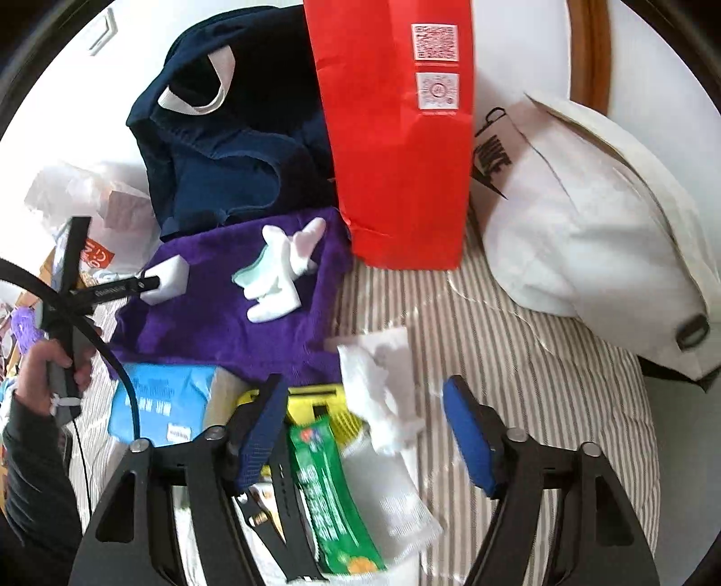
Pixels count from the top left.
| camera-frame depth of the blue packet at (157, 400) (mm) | 179 |
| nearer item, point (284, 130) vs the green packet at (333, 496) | green packet at (333, 496) |
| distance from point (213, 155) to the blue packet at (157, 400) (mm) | 289 |
